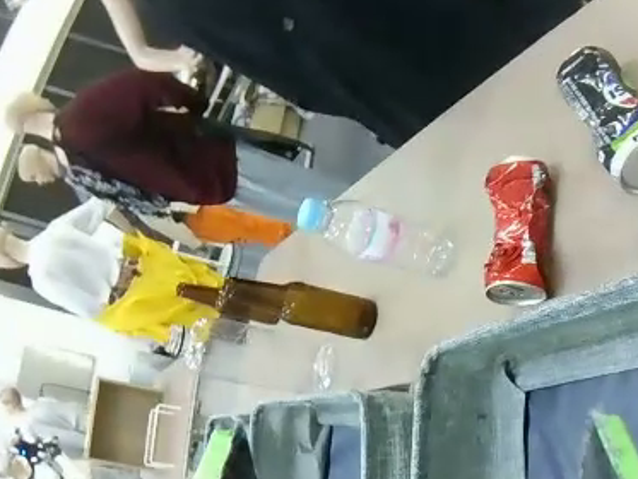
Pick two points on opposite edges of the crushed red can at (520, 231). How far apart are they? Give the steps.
Physical span ≈ 4.7 cm
Endpoints: (495, 231), (550, 232)
Apparent span = √((550 - 495)² + (232 - 231)²) = 55 px
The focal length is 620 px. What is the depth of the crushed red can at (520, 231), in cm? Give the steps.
Depth = focal length × physical span / apparent span = 620 × 4.7 / 55 = 53.0 cm
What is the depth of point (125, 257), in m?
2.330
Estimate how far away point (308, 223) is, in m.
0.583
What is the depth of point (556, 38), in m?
0.584
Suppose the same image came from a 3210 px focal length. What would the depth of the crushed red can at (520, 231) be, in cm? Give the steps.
Depth = focal length × physical span / apparent span = 3210 × 4.7 / 55 = 274.3 cm
